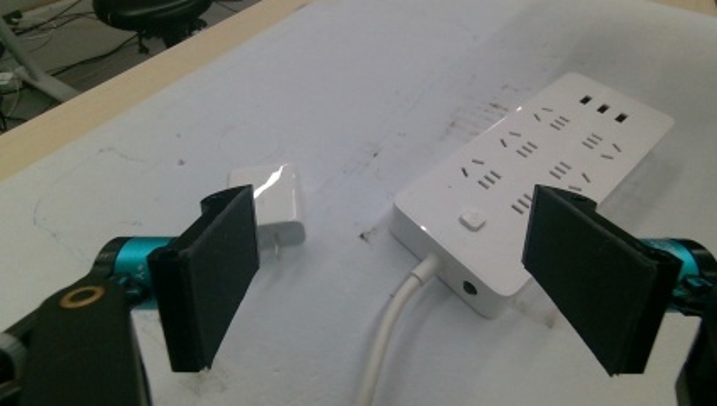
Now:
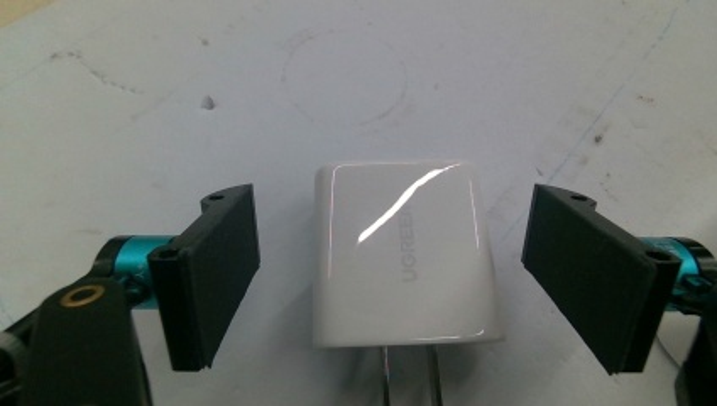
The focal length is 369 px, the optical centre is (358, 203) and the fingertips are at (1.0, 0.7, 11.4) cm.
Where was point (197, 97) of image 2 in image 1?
[175, 160]
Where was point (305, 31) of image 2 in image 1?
[230, 124]
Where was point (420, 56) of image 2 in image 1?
[288, 129]
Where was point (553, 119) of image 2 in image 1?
[353, 148]
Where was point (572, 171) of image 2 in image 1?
[360, 169]
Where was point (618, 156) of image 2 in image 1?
[384, 160]
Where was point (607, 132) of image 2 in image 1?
[380, 151]
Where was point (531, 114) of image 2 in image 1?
[343, 147]
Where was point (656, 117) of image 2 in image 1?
[406, 142]
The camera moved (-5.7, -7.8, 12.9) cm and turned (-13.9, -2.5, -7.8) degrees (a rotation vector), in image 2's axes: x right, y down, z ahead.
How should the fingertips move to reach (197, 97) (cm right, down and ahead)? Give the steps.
In image 1: (175, 160)
Lens distortion: small
Corrected for the turn = (175, 160) rotated by (13.9, 2.5, 7.8) degrees = (197, 42)
Shift in y = 42 - 97 = -55 px
Pixels from centre = 42 - 203 = -161 px
Depth = (focal length * move down - pixels from centre * move ahead) / shift = (369 * (-7.8) - (-161) * 12.9) / (-55) = (-2878.2 - (-2076.9)) / (-55) = -801.3 / (-55) = 14.6 cm
Right of the camera = (x - centre x) * depth / focal length = (197 - 358) * 14.6 / 369 = -6.4 cm
Down from the camera = (y - centre y) * depth / focal length = (97 - 203) * 14.6 / 369 = -4.2 cm
Offset = (right, down, depth) - fingertips = (-6.4, -4.2, 14.6) - (1.0, 0.7, 11.4) = (-7.4, -4.9, 3.2) cm
Between the fingers? no
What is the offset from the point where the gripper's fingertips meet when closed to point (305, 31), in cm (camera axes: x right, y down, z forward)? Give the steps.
In image 1: (230, 124)
Lens distortion: small
Corrected for the turn = (230, 124) rotated by (13.9, 2.5, 7.8) degrees = (256, 8)
Shift in x = 256 - 305 = -49 px
Pixels from centre = 256 - 358 = -102 px
Depth = (focal length * move right - pixels from centre * move ahead) / shift = (369 * (-5.7) - (-102) * 12.9) / (-49) = (-2103.3 - (-1315.8)) / (-49) = -787.5 / (-49) = 16.1 cm
Right of the camera = (x - centre x) * depth / focal length = (305 - 358) * 16.1 / 369 = -2.3 cm
Down from the camera = (y - centre y) * depth / focal length = (31 - 203) * 16.1 / 369 = -7.5 cm
Offset = (right, down, depth) - fingertips = (-2.3, -7.5, 16.1) - (1.0, 0.7, 11.4) = (-3.3, -8.2, 4.7) cm
Between the fingers? no
